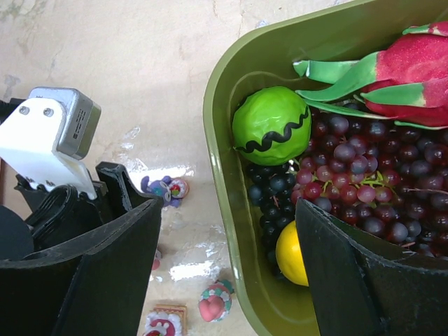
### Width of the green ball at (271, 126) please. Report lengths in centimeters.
7.5 cm

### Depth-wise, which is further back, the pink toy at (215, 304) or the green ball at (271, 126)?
the pink toy

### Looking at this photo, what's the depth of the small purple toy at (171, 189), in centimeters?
37.8 cm

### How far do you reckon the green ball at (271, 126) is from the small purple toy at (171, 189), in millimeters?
184 mm

